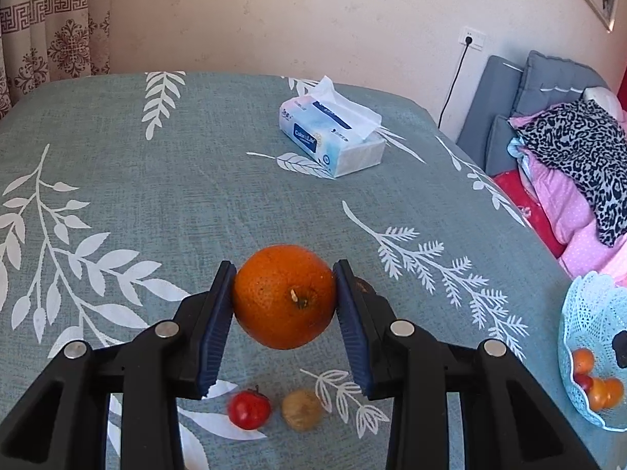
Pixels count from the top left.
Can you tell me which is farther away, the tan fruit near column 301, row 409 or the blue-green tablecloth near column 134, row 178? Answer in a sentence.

Out of the tan fruit near column 301, row 409 and the blue-green tablecloth near column 134, row 178, the one further from the camera is the blue-green tablecloth.

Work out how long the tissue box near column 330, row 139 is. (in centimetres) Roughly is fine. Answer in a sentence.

The estimate for the length of the tissue box near column 330, row 139 is 15 centimetres.

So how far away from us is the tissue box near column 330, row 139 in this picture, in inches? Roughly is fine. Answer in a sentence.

The tissue box near column 330, row 139 is at a depth of 15 inches.

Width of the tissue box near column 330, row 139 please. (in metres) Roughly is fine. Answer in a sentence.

The breadth of the tissue box near column 330, row 139 is about 0.09 metres.

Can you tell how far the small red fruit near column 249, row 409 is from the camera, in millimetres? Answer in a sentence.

Seen from the camera, the small red fruit near column 249, row 409 lies at a depth of 159 millimetres.

